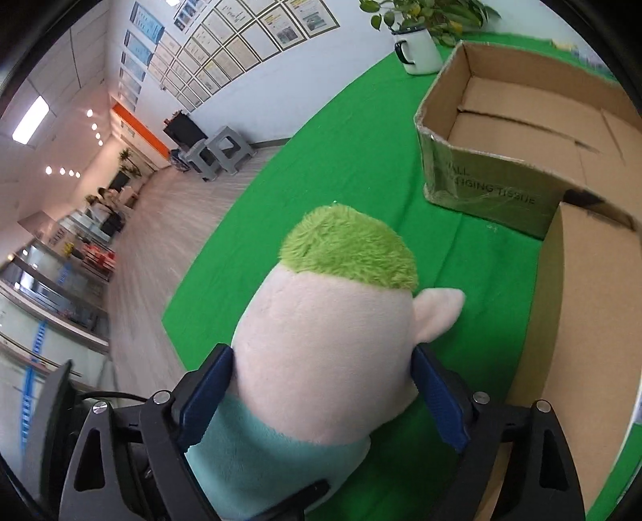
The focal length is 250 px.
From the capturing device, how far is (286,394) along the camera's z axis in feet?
0.291

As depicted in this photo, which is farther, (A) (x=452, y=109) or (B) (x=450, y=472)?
(A) (x=452, y=109)

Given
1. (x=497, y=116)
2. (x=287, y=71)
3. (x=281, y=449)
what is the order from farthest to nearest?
(x=287, y=71) → (x=497, y=116) → (x=281, y=449)

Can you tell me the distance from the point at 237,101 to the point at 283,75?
101.6cm

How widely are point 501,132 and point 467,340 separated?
25.4cm

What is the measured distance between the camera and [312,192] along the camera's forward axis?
1.027 feet

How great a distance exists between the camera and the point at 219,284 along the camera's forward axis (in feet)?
1.066

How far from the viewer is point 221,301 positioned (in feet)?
1.006

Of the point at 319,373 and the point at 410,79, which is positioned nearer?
the point at 319,373

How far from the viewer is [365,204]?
25.7cm

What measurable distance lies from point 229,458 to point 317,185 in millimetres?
313

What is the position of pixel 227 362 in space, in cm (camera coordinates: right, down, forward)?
(-4.3, 3.8, 10.2)

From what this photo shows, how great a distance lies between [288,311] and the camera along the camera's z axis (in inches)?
3.92

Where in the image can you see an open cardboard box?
(502, 160)

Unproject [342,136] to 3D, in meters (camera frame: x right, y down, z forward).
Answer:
(0.033, -0.231, 0.350)

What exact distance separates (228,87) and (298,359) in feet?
11.182

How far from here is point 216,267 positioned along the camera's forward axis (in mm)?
348

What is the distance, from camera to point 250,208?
37.6 centimetres
